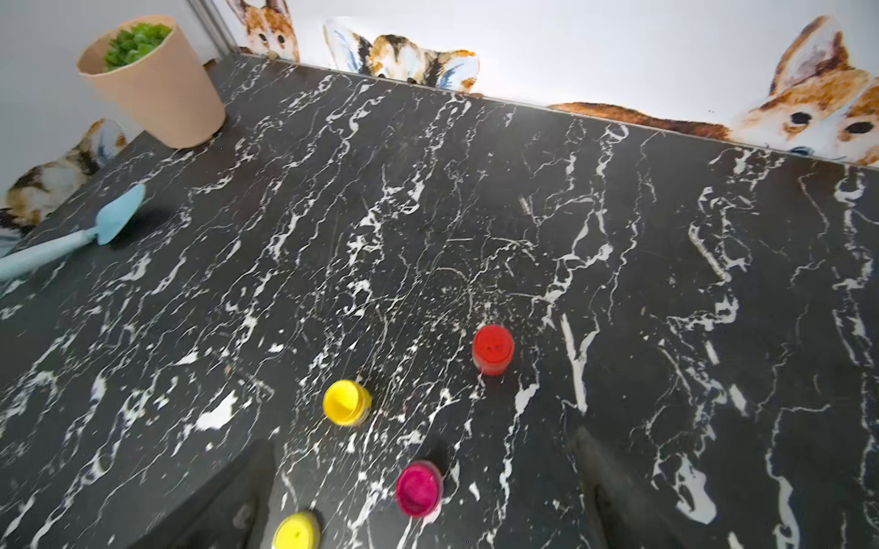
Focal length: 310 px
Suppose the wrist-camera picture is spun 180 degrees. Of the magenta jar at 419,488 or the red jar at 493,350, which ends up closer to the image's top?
The magenta jar.

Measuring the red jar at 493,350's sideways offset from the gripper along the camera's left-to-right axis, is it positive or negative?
Positive.

